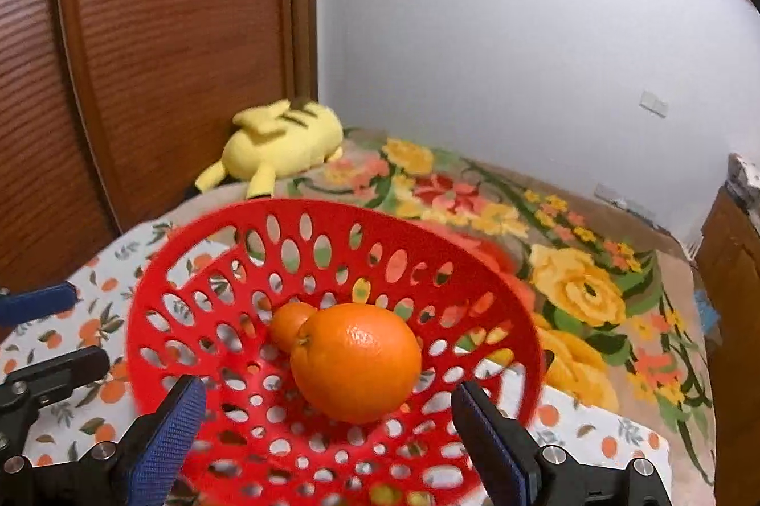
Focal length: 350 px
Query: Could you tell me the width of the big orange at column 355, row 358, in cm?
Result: 8
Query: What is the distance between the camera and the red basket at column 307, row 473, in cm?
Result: 20
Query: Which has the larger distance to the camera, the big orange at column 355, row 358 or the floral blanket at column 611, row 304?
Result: floral blanket
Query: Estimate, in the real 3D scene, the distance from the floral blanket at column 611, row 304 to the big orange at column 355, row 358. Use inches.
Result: 34
